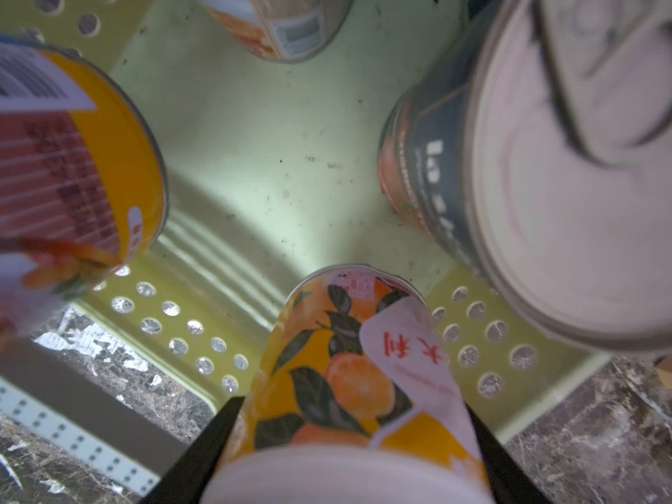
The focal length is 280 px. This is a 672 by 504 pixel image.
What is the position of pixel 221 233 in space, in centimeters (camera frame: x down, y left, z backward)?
(-1.0, 6.4, -15.8)

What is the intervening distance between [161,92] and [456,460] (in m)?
0.176

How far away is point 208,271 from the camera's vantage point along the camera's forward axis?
164 millimetres

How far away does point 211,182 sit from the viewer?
151 mm

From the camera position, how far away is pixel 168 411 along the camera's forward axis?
19.1 cm

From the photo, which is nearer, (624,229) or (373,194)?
(624,229)

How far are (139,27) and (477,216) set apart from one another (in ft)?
0.555

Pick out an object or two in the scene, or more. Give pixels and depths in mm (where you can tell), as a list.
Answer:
- dark-labelled can (591, 174): 50 mm
- orange-print can (343, 375)

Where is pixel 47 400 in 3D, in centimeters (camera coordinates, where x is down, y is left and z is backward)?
(4.3, 9.0, -8.8)

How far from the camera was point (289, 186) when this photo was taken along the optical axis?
0.152m

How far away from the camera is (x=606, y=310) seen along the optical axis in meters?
0.056

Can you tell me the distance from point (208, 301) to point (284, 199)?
0.073 m

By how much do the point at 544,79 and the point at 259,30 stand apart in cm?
9.7

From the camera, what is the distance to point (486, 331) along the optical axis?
0.390ft

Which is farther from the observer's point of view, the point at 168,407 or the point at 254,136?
the point at 168,407

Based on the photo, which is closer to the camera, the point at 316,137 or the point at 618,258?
the point at 618,258

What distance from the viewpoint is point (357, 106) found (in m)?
0.142

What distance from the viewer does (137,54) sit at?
135mm
